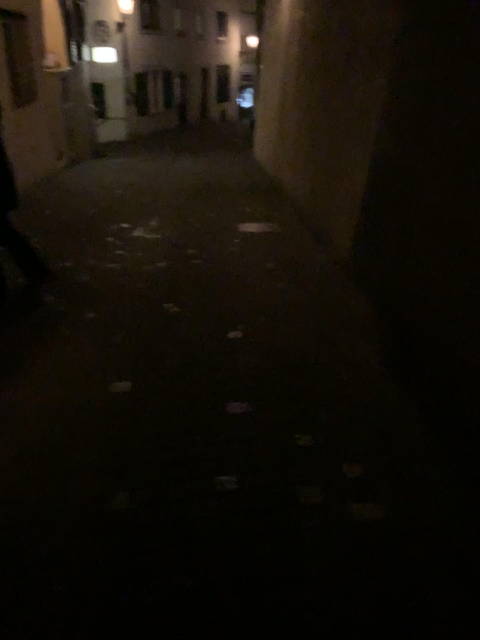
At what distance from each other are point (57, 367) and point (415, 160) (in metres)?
2.14

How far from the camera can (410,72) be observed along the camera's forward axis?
278cm

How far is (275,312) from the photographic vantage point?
371cm

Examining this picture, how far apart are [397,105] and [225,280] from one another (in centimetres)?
196

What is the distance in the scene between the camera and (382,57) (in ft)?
11.5

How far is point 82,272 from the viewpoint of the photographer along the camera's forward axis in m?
4.62

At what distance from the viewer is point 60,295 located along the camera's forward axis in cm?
403

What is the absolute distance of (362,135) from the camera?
3.98 m

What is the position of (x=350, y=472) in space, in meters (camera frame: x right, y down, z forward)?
(0.43, 0.62, 2.05)

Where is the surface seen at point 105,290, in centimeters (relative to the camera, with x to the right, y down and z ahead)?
(-106, -18, 420)

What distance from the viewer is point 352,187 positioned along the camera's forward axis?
4113 mm

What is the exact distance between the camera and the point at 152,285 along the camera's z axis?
433 centimetres

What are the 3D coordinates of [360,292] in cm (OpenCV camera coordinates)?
(88, -15, 388)

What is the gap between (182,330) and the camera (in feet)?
11.3
